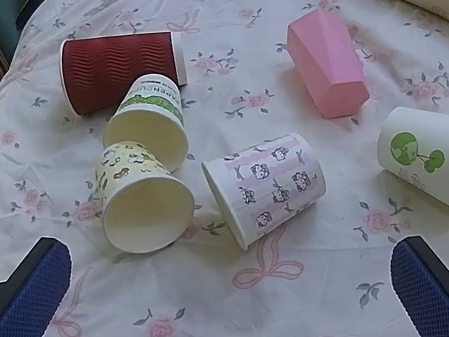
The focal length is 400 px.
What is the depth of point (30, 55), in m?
0.515
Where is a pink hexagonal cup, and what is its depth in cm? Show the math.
Pixel: (318, 38)
Edge pixels: (302, 78), (355, 51)
Apparent size = √((355 - 302)² + (78 - 51)²) = 59 px
Real size ≈ 5.7 cm
Distance from the camera = focal length · real size / apparent size = 400 · 5.7 / 59 = 38.6 cm
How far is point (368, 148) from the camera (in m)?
0.328
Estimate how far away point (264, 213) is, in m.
0.257
